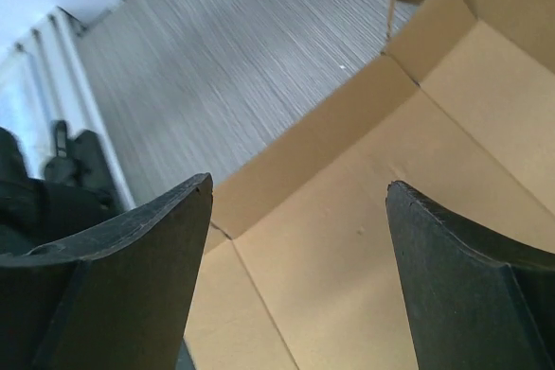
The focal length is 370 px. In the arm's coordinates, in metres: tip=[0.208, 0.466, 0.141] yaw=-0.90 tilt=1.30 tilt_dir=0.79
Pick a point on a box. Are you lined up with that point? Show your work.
Box: at (456, 114)
Where the gripper would land if it went straight down: (363, 232)
Error right in the image: about 0.068 m
Error up in the image: about 0.075 m
Image right, in the arm's axes = (cos(yaw), sin(yaw)) = (cos(-0.90), sin(-0.90)) = (0.622, -0.783)
Image up, in the arm's axes = (-sin(yaw), cos(yaw)) = (0.783, 0.622)
Move = error right * image right + error up * image up = 0.068 * (0.622, -0.783) + 0.075 * (0.783, 0.622) = (0.101, -0.007) m
New position = tip + move = (0.208, 0.466) + (0.101, -0.007) = (0.309, 0.459) m
Length of the move = sqrt(0.101^2 + (-0.007)^2) = 0.101 m
Lined up (within 0.02 m)? 0.101 >= 0.02, so no
